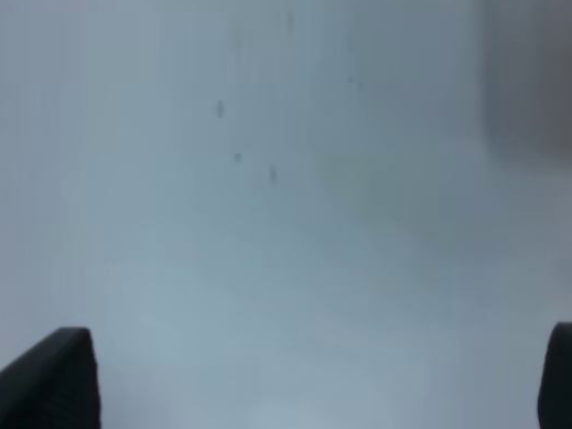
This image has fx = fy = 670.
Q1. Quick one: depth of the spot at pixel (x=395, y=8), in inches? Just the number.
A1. 13.8

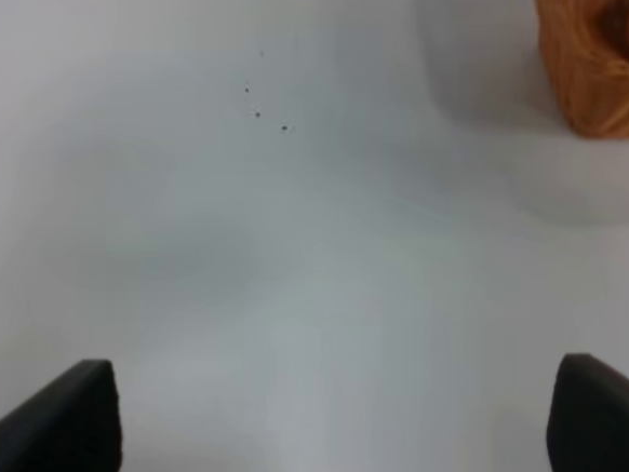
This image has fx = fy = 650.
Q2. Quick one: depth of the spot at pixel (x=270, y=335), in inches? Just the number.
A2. 15.6

